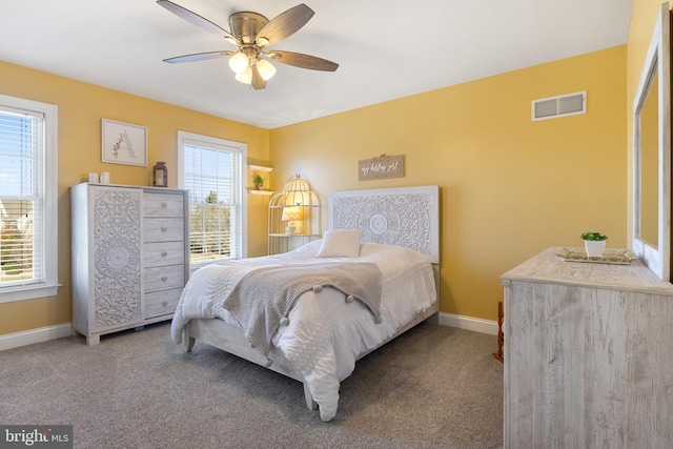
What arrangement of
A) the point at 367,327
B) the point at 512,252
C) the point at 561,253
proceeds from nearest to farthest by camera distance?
the point at 561,253
the point at 367,327
the point at 512,252

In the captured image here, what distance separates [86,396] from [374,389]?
1889 millimetres

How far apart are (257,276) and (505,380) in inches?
64.2

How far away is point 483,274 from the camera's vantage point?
11.4 ft

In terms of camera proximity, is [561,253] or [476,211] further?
[476,211]

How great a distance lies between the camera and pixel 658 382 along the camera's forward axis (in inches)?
44.4

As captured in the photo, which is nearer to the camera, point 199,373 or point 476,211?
point 199,373

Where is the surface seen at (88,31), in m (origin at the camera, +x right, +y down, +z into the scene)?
(-1.85, -1.45, 2.57)

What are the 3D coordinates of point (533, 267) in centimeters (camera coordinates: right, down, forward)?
(92, 20, 160)

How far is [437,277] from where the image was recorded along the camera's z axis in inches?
144

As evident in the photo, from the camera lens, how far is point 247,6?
227 centimetres

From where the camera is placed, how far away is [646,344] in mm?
1151

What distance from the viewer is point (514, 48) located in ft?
9.43

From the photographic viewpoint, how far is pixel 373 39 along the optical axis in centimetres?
269

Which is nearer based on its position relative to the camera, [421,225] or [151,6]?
[151,6]

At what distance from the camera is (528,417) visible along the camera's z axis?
134 cm

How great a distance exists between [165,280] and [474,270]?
3.30m

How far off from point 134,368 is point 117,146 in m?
2.40

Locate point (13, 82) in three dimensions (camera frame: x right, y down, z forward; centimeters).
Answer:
(-294, -129, 312)

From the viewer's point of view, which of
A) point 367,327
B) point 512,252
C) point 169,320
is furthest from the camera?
point 169,320

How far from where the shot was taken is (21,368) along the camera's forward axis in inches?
105

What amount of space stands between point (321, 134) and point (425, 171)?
1632 mm

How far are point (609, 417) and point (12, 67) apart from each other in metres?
4.83
